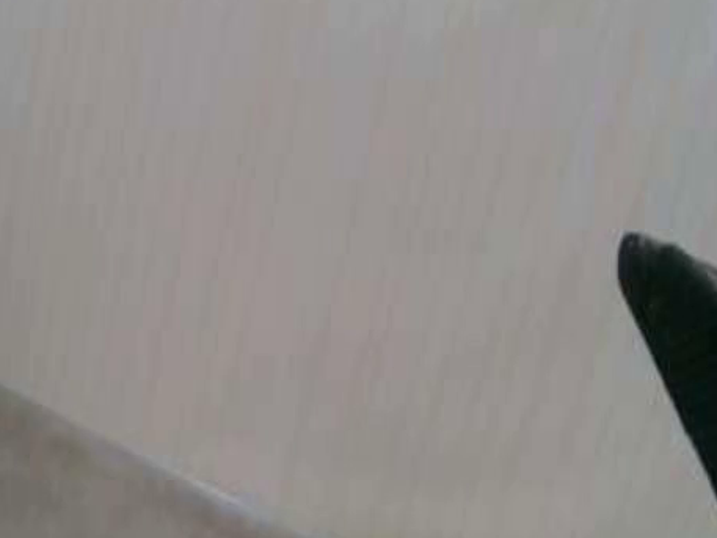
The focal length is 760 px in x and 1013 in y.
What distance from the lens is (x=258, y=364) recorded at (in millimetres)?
964

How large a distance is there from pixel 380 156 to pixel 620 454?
380mm

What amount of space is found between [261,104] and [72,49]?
0.245 metres

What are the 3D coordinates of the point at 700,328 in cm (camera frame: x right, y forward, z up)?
(4.5, 11.3, -0.6)

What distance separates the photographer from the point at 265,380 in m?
0.967

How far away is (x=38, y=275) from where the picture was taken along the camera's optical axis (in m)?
0.962

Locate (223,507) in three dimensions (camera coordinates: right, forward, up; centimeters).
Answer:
(-18.0, 100.5, -23.8)

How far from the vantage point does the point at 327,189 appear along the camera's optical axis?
36.19 inches

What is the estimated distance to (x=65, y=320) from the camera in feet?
3.185

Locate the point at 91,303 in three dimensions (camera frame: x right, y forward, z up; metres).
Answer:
(-0.350, 0.964, -0.035)

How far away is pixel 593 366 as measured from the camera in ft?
3.076

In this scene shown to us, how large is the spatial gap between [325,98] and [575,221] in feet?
0.979

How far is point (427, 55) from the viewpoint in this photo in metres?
0.886

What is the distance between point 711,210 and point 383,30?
14.97 inches

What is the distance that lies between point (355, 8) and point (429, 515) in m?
0.474

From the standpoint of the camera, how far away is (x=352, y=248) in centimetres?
93.0

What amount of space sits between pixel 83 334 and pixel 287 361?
27.4 centimetres

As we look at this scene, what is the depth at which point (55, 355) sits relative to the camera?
0.981 meters
